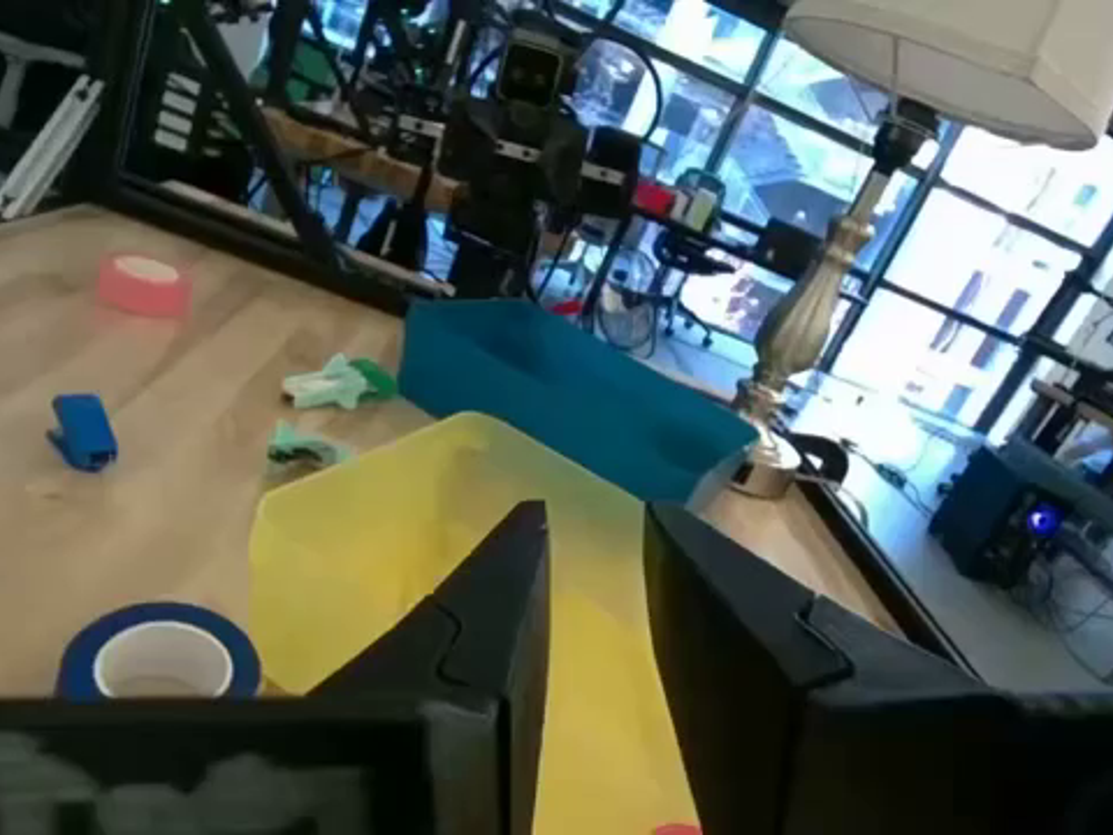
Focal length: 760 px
Operator: A tight bounding box around the blue stapler must grow to also include the lamp. Which side edge has to be pushed outward, the left or right one?
Robot: right
Operator: If a fog effect that thickens with distance were added to this image, which of the blue tape roll or the lamp would look more washed out?
Robot: the lamp
Operator: If you rotated the image a full 360 degrees, which side of the lamp would the blue stapler be on, left or right?
Robot: left
Operator: To stretch a string straight from the camera to one object, which needs the shorter string, the blue tape roll or the lamp?
Robot: the blue tape roll
Operator: Suppose the picture is shown in a mirror. Does the blue tape roll then appear on the left?
Robot: no
